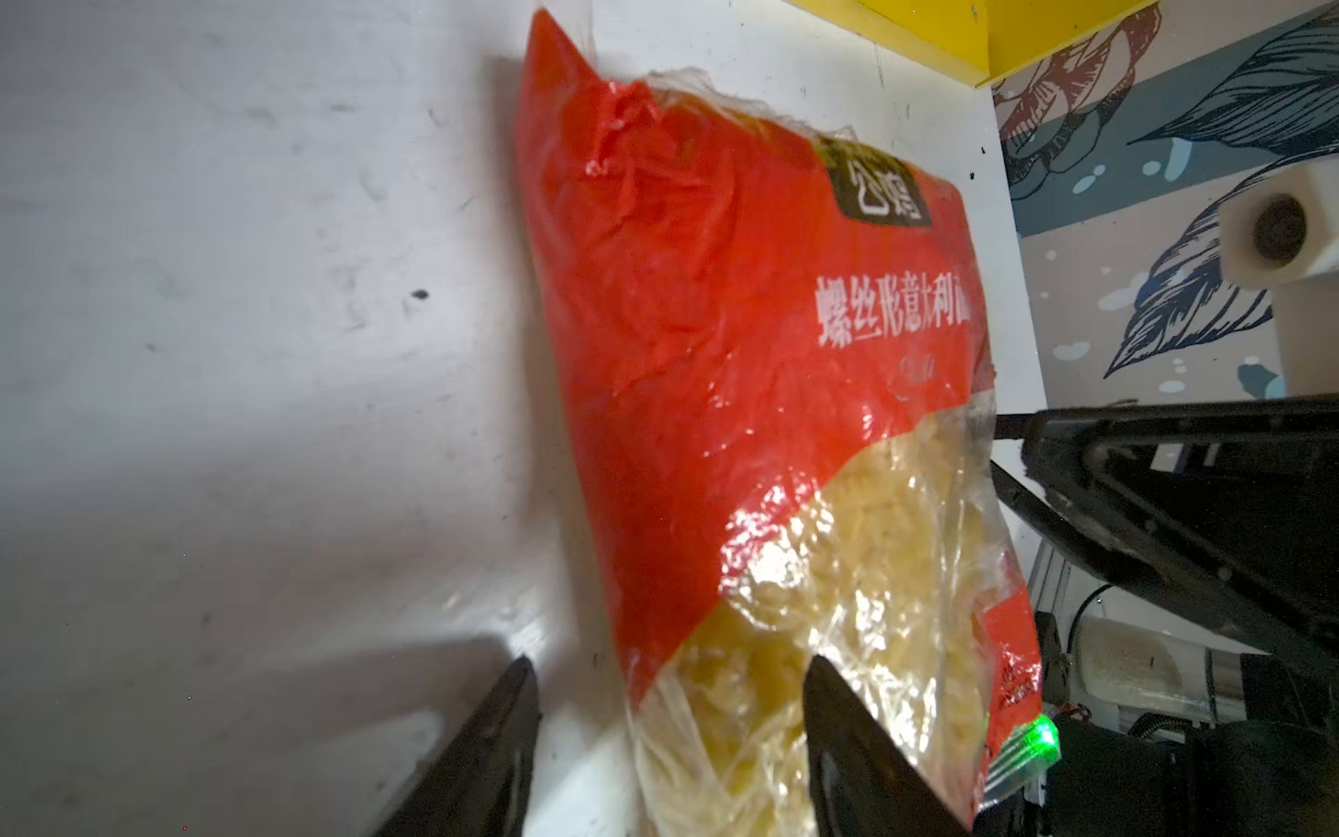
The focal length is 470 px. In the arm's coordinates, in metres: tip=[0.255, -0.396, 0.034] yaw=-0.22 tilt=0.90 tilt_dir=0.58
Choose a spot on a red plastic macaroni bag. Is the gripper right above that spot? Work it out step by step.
Red plastic macaroni bag: at (764, 306)
Going straight down, the gripper lands at: (662, 680)
Gap right in the picture ≈ 0.008 m
Gap up in the picture ≈ 0.069 m
Picture right, in the arm's axes = (cos(yaw), sin(yaw)) = (cos(-0.22), sin(-0.22)) = (0.976, -0.218)
Picture up, in the arm's axes = (-sin(yaw), cos(yaw)) = (0.218, 0.976)
Move = gap right * picture right + gap up * picture up = 0.008 * (0.976, -0.218) + 0.069 * (0.218, 0.976) = (0.023, 0.066) m
Goal = tip + move = (0.255, -0.396) + (0.023, 0.066) = (0.278, -0.330) m
Length of the move = sqrt(0.023^2 + 0.066^2) = 0.070 m
Lined up (within 0.02 m)? 0.070 >= 0.02, so no
